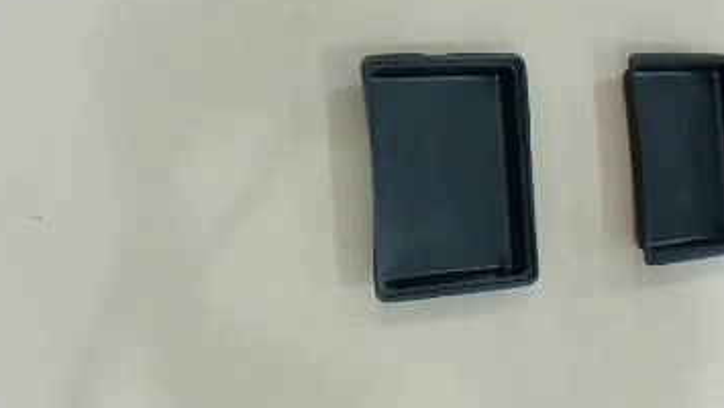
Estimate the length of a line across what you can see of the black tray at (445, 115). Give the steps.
Real size ≈ 18.8 cm
Edge pixels: (442, 56), (457, 292)
Size in pixels = √((457 − 442)² + (292 − 56)²) = 236 px
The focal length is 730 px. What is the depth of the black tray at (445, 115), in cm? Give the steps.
Depth = focal length × real size / size in pixels = 730 × 18.8 / 236 = 58.2 cm
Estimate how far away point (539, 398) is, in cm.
64.2
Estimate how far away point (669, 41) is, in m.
0.656
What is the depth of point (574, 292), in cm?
64.4
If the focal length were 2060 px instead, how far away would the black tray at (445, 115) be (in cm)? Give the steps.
Depth = focal length × real size / size in pixels = 2060 × 18.8 / 236 = 164.1 cm
